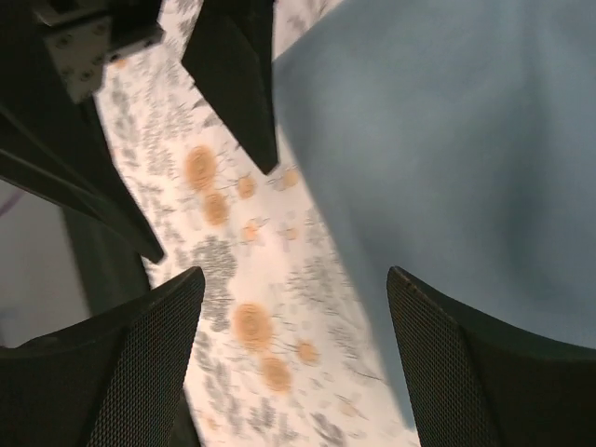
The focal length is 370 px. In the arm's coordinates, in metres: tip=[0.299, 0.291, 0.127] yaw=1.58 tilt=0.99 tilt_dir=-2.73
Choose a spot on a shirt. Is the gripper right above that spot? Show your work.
Shirt: at (439, 140)
Going straight down, the gripper lands at: (377, 257)
Gap right in the picture ≈ 0.039 m
Gap up in the picture ≈ 0.071 m
Picture right, in the arm's axes = (cos(yaw), sin(yaw)) = (cos(1.58), sin(1.58)) = (-0.009, 1.000)
Picture up, in the arm's axes = (-sin(yaw), cos(yaw)) = (-1.000, -0.009)
Move = gap right * picture right + gap up * picture up = 0.039 * (-0.009, 1.000) + 0.071 * (-1.000, -0.009) = (-0.071, 0.038) m
Goal = tip + move = (0.299, 0.291) + (-0.071, 0.038) = (0.228, 0.329) m
Distance to move = sqrt((-0.071)^2 + 0.038^2) = 0.081 m
Lined up (within 0.02 m)? 0.081 >= 0.02, so no
